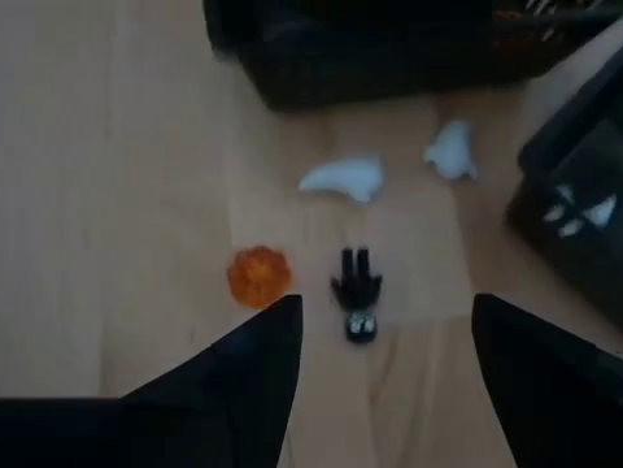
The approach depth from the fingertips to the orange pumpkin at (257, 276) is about 4.5 cm.
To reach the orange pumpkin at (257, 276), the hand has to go left.
